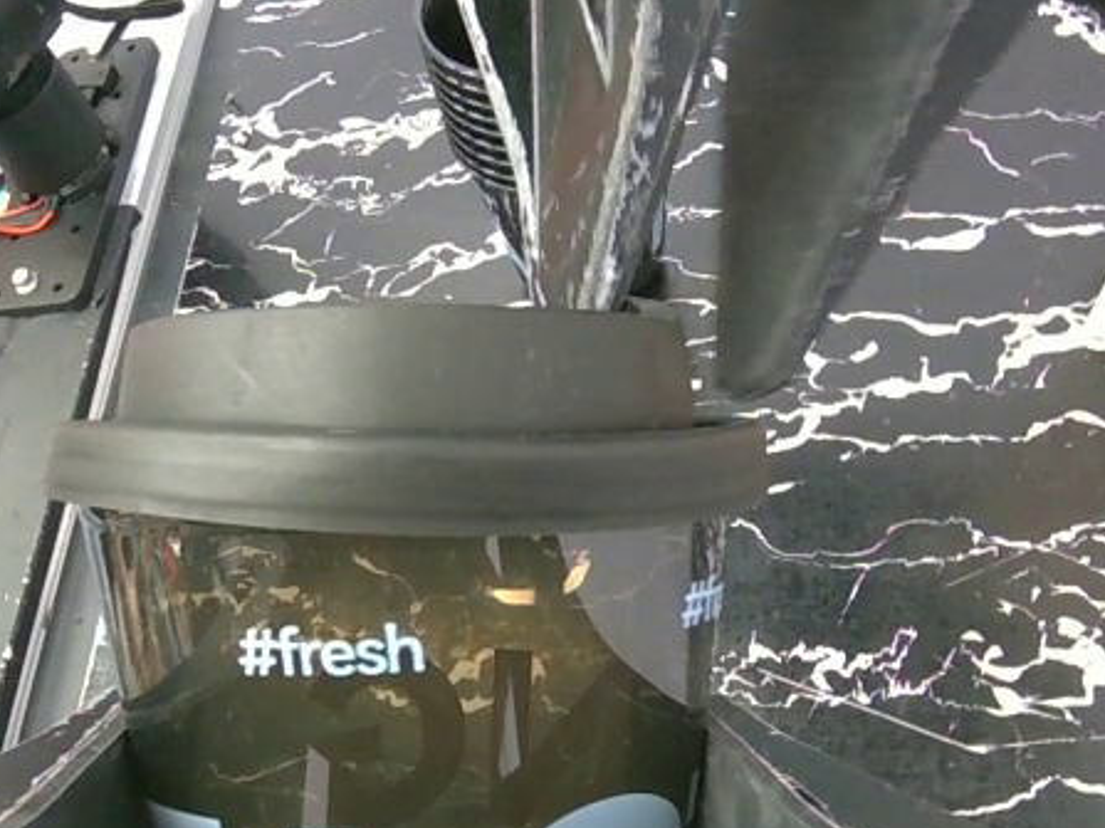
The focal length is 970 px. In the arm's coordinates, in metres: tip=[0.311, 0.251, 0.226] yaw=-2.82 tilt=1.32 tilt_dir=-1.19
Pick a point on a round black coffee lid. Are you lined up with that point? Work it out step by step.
Round black coffee lid: pixel (379, 416)
Where the gripper would land if it went straight down: (413, 682)
Gap right in the picture ≈ 0.013 m (measured parallel to the ground, though from here the point appears left of the landing spot)
Gap up in the picture ≈ 0.005 m
Picture right, in the arm's axes = (cos(yaw), sin(yaw)) = (cos(-2.82), sin(-2.82)) = (-0.949, -0.316)
Picture up, in the arm's axes = (-sin(yaw), cos(yaw)) = (0.316, -0.949)
Move = gap right × picture right + gap up × picture up = 0.013 × (-0.949, -0.316) + 0.005 × (0.316, -0.949) = (-0.011, -0.009) m
New position = tip + move = (0.311, 0.251) + (-0.011, -0.009) = (0.300, 0.242) m
Distance to move = √((-0.011)² + (-0.009)²) = 0.014 m
Lined up (within 0.02 m)? 0.014 < 0.02, so yes
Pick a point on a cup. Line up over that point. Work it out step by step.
Cup: pixel (406, 544)
Where the gripper would land if it went straight down: (413, 682)
Gap right in the picture ≈ 0.015 m
Gap up in the picture ≈ -0.007 m (measured parallel to the ground, though from here the point appears above the landing spot)
Picture right, in the arm's axes = (cos(yaw), sin(yaw)) = (cos(-2.82), sin(-2.82)) = (-0.949, -0.316)
Picture up, in the arm's axes = (-sin(yaw), cos(yaw)) = (0.316, -0.949)
Move = gap right × picture right + gap up × picture up = 0.015 × (-0.949, -0.316) + (-0.007) × (0.316, -0.949) = (-0.016, 0.002) m
New position = tip + move = (0.311, 0.251) + (-0.016, 0.002) = (0.295, 0.253) m
Distance to move = √((-0.016)² + 0.002²) = 0.016 m
Already lined up (within 0.02 m)? 0.016 < 0.02, so yes
